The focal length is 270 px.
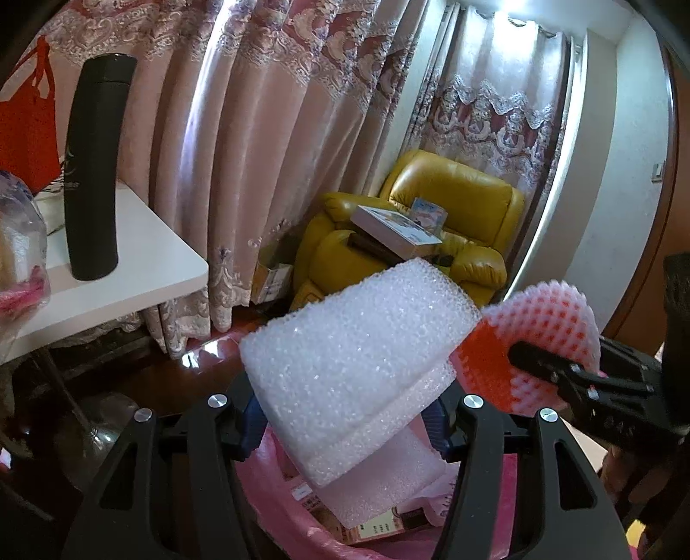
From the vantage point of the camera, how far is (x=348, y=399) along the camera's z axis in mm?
67

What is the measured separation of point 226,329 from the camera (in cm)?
102.8

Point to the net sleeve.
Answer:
(557, 319)

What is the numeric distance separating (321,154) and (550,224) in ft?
4.309

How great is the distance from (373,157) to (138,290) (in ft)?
4.659

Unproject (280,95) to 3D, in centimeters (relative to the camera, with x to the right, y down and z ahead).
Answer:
(-23.4, -65.9, 73.4)

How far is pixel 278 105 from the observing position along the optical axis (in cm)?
75.4

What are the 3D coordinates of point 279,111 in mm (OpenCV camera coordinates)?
(-241, -610, 771)

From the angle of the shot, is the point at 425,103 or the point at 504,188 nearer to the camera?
the point at 504,188

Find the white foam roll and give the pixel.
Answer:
(358, 358)

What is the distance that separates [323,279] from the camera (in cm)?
107.1

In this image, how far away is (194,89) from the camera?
437mm

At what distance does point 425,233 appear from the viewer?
1151 millimetres

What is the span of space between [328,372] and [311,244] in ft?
3.595

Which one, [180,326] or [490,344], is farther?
[180,326]

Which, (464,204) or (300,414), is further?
(464,204)

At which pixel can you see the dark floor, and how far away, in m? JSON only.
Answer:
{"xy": [142, 379], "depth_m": 0.710}

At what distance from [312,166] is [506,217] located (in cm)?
107.3

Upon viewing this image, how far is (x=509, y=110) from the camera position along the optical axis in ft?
4.035

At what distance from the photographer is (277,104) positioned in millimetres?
749
